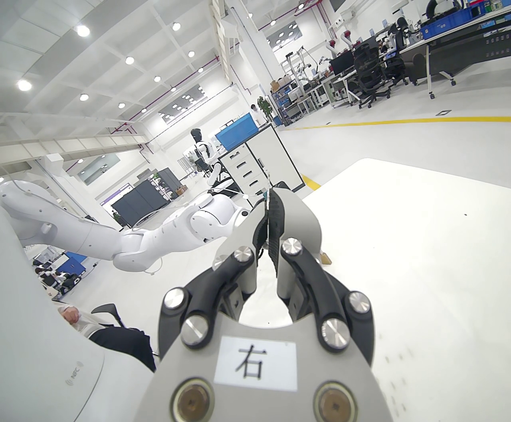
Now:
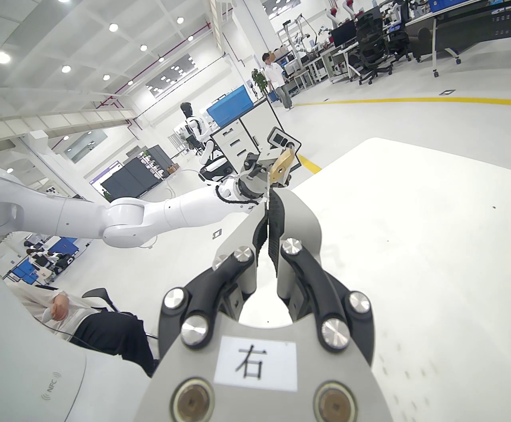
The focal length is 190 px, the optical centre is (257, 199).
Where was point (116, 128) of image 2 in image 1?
[129, 152]
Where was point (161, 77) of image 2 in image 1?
[173, 105]
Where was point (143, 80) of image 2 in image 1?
[156, 108]
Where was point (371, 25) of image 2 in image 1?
[368, 54]
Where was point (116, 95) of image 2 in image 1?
[130, 121]
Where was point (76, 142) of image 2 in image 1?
[89, 165]
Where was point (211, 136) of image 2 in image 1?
[219, 159]
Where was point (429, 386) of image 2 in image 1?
[409, 370]
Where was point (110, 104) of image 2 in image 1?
[124, 130]
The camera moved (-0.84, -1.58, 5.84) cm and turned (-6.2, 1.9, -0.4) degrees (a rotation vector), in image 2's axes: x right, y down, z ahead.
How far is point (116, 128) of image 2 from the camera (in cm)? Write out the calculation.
In image 1: (129, 152)
Lens distortion: too large to triangulate
Depth: about 624.0 cm
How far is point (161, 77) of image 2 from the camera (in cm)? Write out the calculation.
In image 1: (173, 105)
Lens distortion: too large to triangulate
Depth: about 617.5 cm
